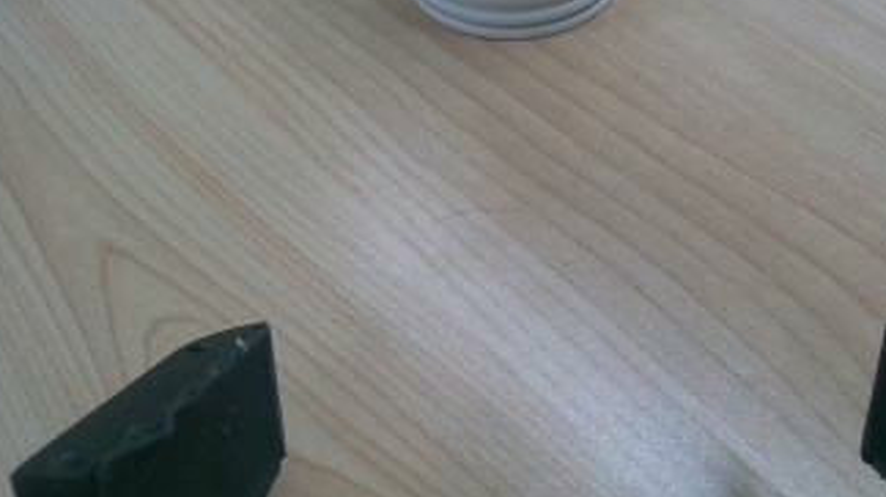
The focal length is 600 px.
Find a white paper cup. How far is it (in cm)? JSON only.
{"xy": [503, 9], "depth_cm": 17.8}
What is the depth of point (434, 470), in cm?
12.4
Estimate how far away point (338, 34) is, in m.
0.190
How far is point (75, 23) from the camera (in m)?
0.196
